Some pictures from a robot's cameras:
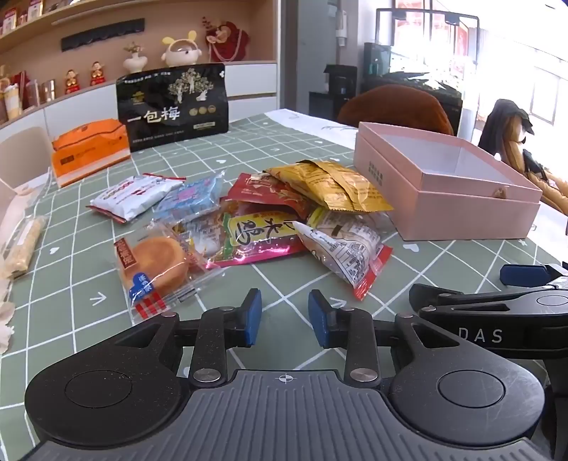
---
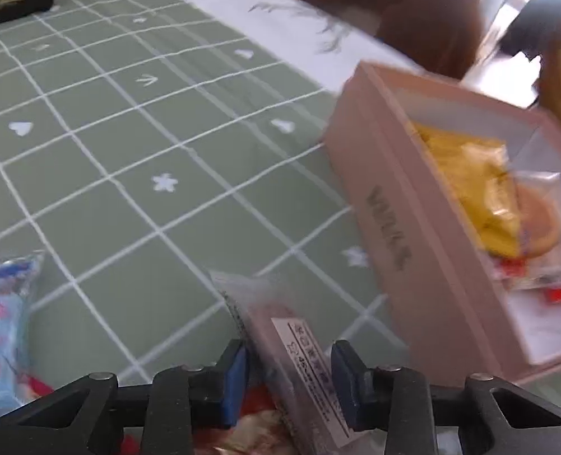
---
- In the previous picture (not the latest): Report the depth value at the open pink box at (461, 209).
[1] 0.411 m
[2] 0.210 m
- [2] 0.210 m
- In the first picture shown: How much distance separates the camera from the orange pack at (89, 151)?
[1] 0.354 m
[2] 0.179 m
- [1] 0.354 m
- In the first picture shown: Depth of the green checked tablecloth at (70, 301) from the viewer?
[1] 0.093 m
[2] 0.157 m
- [2] 0.157 m
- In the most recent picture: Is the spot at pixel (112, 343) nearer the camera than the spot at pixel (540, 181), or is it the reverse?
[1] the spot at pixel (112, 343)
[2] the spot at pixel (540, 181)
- [1] the spot at pixel (112, 343)
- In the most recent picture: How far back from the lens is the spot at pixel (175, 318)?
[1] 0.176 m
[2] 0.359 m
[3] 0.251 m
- [1] 0.176 m
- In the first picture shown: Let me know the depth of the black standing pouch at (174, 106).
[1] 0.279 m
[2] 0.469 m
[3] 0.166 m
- [2] 0.469 m
